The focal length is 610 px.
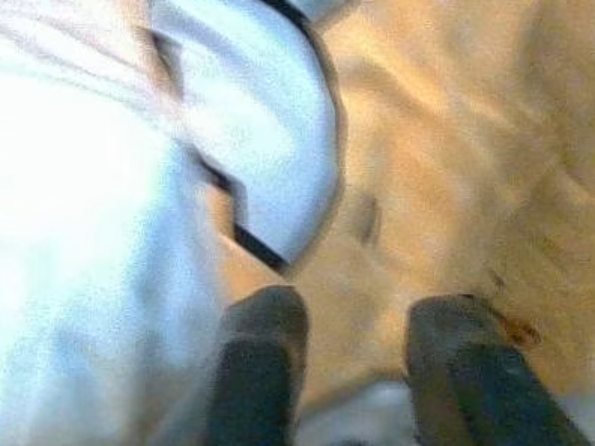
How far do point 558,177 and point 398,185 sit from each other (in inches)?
5.22

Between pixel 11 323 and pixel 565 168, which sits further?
pixel 565 168

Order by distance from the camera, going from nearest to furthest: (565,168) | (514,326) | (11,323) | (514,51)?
(11,323) < (514,51) < (565,168) < (514,326)

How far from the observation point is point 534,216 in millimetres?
369

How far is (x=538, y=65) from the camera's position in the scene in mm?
290

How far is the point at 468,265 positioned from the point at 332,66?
0.119 meters

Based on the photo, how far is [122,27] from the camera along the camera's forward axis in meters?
0.284

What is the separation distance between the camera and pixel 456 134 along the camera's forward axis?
27.5 cm

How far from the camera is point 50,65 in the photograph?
26.1 cm

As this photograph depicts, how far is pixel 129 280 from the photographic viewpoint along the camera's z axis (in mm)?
207

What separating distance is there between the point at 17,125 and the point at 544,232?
299mm

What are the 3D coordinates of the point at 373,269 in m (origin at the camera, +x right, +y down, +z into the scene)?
(0.032, 0.020, 0.259)

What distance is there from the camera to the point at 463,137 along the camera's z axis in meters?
0.277

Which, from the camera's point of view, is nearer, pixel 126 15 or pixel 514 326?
pixel 126 15

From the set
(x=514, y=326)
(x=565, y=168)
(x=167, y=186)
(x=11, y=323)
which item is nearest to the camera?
(x=11, y=323)

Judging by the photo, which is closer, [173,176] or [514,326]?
[173,176]

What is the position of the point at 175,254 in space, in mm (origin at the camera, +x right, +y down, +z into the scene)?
(-43, 11, 218)

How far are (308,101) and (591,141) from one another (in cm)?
17.8

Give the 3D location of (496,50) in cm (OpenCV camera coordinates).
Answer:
(8.7, -7.5, 27.5)

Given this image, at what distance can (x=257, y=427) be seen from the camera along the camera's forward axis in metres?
0.064

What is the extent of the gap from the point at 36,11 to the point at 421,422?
0.901ft

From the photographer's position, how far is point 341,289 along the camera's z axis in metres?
0.246

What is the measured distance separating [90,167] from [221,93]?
5.7 cm
